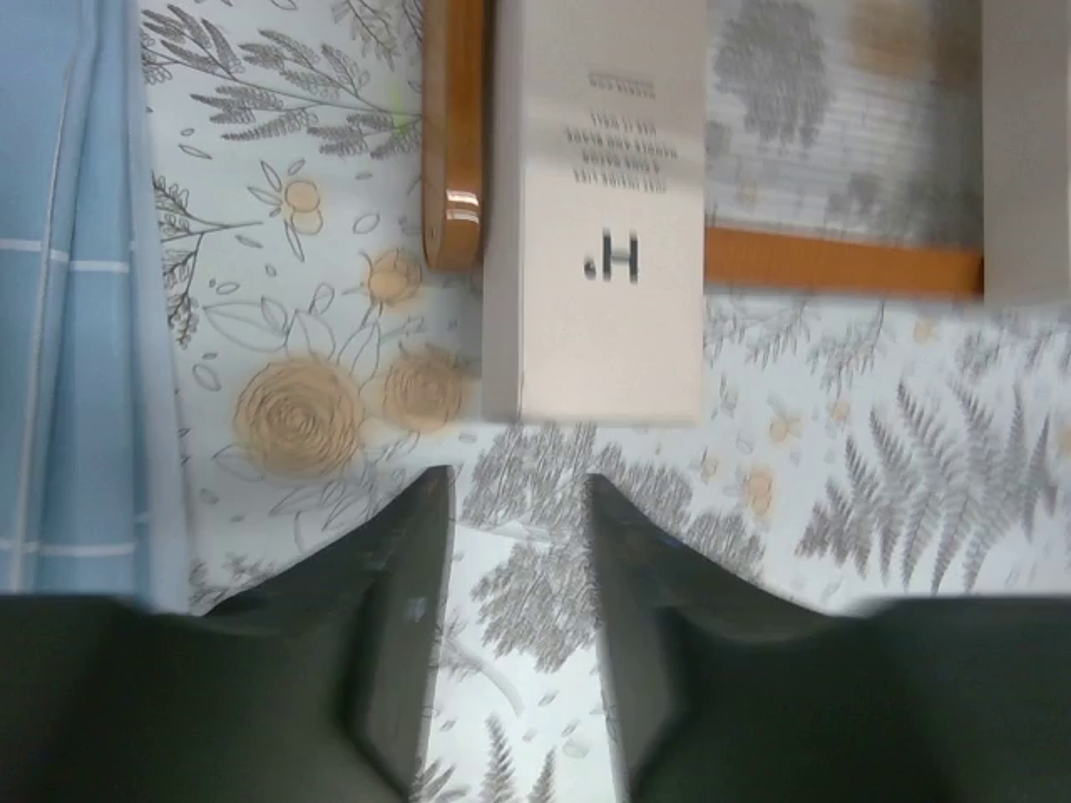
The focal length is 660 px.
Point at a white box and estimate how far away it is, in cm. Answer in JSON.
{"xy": [593, 255], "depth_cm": 17.6}
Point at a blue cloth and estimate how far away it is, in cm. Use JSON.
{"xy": [91, 480], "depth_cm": 18.6}
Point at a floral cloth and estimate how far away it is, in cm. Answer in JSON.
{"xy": [879, 450], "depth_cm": 28.5}
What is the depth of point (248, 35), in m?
0.20
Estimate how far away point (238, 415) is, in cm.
20.5
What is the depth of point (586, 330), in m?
0.18
